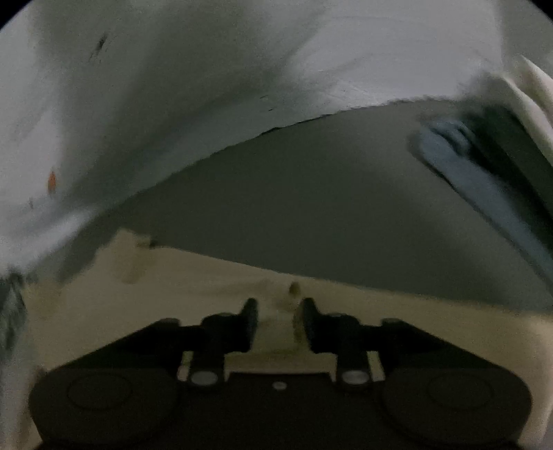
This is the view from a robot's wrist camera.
How far is it from the whitish wall at (173, 87) over to the cream garment at (397, 312)? (Unit: inches) Round it.
Somewhere around 16 in.
What is the Euclidean distance between the surface at (208, 351) and the surface at (478, 212)? (Unit: inches) Round it.
Best guess: 9 in.
The blurred blue-grey strip at (484, 194) is it farther from camera than the whitish wall at (173, 87)? Reply YES or NO.
NO
Distance of the cream garment at (397, 312) from the lens? (Unit: inches) Round it.
The camera is 6 in from the cream garment at (397, 312).
Please tell me whether the surface at (77, 217) or the surface at (274, 75) is farther from the camera.
The more distant is the surface at (77, 217).
Where along the depth axis is the surface at (208, 351), counting from the camera? (Unit: inches) Round it.
That's 3 in.
